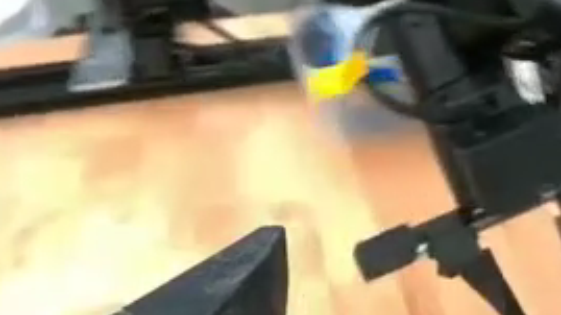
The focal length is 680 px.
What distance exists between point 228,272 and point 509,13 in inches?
10.44

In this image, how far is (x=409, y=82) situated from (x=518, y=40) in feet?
0.206

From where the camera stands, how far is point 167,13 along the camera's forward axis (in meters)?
0.722

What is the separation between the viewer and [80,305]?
0.511 m

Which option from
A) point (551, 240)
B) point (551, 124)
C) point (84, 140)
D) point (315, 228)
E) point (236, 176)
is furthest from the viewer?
point (84, 140)

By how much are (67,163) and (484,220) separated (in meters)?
0.432

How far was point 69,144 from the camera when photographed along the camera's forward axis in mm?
682

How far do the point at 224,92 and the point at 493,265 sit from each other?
17.34 inches

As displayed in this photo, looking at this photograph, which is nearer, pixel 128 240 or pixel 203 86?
pixel 128 240

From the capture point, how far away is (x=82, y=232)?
576 mm

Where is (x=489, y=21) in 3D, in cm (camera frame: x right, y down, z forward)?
(10.2, -6.7, 31.8)

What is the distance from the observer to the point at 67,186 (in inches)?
24.75

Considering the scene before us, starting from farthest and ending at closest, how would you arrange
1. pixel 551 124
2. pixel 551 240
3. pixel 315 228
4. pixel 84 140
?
pixel 84 140
pixel 315 228
pixel 551 240
pixel 551 124

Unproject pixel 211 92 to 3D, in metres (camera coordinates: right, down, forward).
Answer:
(-0.069, -0.069, 0.739)

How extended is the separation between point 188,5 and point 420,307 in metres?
0.410

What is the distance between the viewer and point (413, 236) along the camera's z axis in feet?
1.148

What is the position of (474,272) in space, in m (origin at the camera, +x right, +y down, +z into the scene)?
(0.102, 0.061, 0.346)

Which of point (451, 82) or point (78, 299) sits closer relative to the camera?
point (451, 82)

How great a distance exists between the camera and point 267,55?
29.76 inches

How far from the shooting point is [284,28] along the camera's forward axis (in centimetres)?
81.6

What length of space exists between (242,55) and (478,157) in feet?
1.536

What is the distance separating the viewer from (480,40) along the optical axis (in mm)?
330

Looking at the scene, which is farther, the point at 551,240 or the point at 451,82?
the point at 551,240
